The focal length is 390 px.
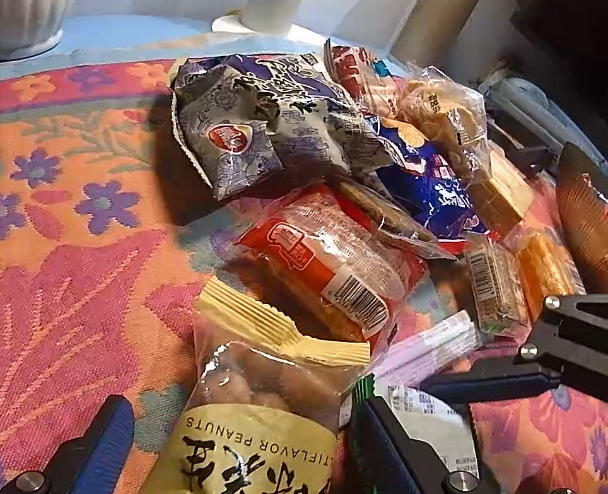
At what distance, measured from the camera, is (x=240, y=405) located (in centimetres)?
9.9

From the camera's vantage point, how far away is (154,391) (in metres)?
0.115

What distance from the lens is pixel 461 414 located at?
142 mm

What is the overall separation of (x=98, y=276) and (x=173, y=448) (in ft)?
0.243

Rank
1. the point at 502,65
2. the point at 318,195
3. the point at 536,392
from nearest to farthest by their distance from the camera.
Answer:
the point at 536,392, the point at 318,195, the point at 502,65

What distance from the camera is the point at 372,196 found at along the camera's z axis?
7.51 inches

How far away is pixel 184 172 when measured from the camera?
0.605ft

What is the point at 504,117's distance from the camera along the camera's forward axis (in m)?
0.456

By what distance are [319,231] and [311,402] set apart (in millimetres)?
69

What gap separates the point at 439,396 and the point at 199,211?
0.434 ft

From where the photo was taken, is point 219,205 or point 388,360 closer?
point 388,360

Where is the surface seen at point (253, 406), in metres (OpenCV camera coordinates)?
(-0.013, 0.044, 0.100)

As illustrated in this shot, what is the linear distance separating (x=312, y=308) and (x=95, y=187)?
110 millimetres

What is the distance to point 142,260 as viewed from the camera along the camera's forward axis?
0.144 meters

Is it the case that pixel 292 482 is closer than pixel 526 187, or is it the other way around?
pixel 292 482

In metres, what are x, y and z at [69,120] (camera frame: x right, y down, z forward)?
(-0.122, -0.073, 0.175)

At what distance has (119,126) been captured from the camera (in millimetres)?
189

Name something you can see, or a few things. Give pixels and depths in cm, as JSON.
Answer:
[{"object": "grey-purple crumpled bag", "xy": [262, 127], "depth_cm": 16.6}, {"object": "orange-red wrapped cake", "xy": [325, 258], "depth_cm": 14.8}, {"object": "yellow peanut packet", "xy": [244, 461], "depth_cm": 8.9}, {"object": "blue bag", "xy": [431, 177], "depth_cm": 22.0}]
